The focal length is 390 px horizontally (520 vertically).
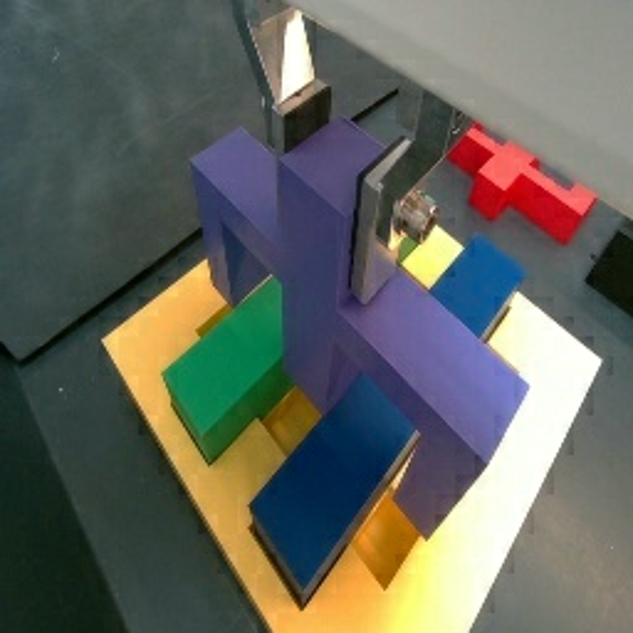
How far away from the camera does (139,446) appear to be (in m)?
0.270

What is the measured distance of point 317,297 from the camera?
0.494 feet

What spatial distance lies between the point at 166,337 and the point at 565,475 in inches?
11.12

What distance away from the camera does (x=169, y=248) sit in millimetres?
347

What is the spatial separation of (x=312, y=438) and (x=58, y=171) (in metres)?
0.260

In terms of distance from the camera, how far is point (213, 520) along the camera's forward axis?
0.648 feet

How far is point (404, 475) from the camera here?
163 mm

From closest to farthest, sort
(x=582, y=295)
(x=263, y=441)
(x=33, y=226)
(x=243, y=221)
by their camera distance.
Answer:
(x=243, y=221) < (x=263, y=441) < (x=33, y=226) < (x=582, y=295)

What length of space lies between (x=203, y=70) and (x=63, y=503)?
0.290 m

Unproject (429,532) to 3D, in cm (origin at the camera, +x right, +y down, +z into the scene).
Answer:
(5.3, 7.1, 17.1)

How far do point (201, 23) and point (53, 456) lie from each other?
0.300 metres

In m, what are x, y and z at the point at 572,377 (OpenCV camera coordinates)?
(0.167, 0.028, 0.244)

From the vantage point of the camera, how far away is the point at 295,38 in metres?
0.123

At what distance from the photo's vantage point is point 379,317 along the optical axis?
0.473 ft

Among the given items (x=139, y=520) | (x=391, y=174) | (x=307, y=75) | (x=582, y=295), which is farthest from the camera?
(x=582, y=295)

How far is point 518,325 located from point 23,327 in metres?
0.360

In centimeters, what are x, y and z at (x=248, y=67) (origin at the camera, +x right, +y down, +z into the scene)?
(-6.0, -18.7, 38.1)

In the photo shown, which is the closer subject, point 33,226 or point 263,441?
point 263,441

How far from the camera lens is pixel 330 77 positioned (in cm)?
43.2

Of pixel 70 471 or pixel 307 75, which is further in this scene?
pixel 70 471

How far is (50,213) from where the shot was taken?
29.6 centimetres

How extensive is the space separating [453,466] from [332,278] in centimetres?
6.5
